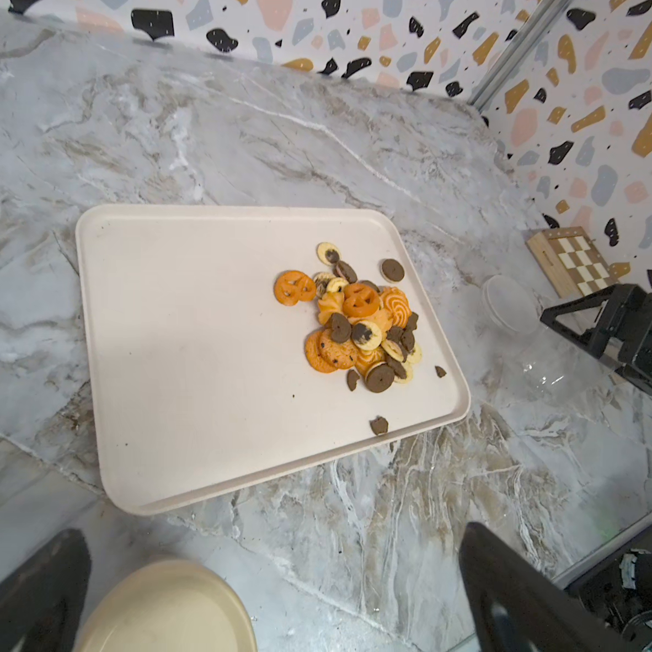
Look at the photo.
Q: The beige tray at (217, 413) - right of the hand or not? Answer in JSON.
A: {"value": false}
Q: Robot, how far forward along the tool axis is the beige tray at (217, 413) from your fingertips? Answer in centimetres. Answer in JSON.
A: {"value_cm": 19.4}
